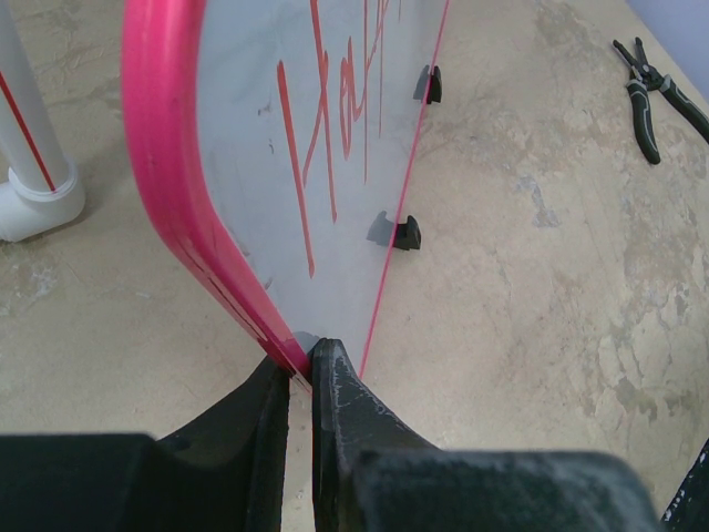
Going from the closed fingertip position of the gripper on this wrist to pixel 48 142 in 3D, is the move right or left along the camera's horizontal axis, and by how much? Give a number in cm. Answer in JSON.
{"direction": "left", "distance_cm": 13.6}

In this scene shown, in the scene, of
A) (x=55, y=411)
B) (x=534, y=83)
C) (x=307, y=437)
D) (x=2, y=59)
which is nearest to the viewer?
(x=307, y=437)

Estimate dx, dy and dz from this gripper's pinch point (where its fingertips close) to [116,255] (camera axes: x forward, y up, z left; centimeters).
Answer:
(15.1, 3.2, 13.9)

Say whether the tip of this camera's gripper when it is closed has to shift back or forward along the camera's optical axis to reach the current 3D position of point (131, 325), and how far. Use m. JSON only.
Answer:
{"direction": "forward", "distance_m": 0.141}

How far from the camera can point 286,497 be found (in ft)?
0.30

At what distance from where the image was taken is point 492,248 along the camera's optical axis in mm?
414

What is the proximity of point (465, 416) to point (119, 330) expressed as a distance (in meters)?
0.25

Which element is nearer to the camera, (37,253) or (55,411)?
(55,411)

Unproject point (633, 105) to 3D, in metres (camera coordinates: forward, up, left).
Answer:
(0.552, 0.183, -0.317)

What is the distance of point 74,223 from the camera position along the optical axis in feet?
0.97

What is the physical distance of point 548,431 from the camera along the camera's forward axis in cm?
37.8

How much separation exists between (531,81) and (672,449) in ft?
1.22

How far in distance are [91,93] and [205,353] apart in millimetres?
200

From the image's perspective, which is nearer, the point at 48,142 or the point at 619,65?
the point at 48,142

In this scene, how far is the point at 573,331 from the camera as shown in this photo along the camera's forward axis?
0.42 metres

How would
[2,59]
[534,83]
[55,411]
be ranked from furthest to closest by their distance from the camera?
[534,83], [55,411], [2,59]

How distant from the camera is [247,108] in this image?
0.08m

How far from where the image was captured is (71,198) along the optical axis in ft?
0.88

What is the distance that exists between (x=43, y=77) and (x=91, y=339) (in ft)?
0.62

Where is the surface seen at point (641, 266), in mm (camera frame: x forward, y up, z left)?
(476, -1, -282)

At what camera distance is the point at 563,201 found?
0.46 meters

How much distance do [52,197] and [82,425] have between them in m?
0.13

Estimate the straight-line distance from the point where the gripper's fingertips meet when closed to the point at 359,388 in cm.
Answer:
4.9

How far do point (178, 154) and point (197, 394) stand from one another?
0.26m

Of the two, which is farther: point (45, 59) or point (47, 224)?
point (45, 59)

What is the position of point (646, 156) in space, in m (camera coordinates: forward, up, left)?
(0.531, 0.120, -0.320)

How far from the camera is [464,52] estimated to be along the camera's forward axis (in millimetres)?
479
